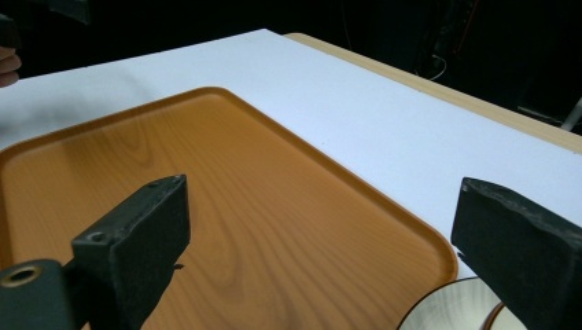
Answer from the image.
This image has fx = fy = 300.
Prompt: Report the depth value at the tray at (227,206). Roughly is fine. Write numbers in words.
Response: twenty-seven centimetres

Prompt: 12 centimetres: is the spot at (518,238) farther than that from the camera? Write 1 for yes and 0 for no.
Response: 0

Prompt: Please report the distance between the lens and the spot at (492,233). Roughly is fine. Write numbers in words.
Response: eight centimetres

Prompt: does the spot at (36,220) sit further than 15 centimetres away from the lens
Write 1 for yes and 0 for no.
Response: 1

Prompt: Is the spot at (536,255) nearer to the point the photo was taken from than the spot at (266,200)? Write 1 for yes and 0 for no.
Response: 1

Prompt: Nearer to camera: the spot at (169,132), or the spot at (509,98)?
Response: the spot at (169,132)

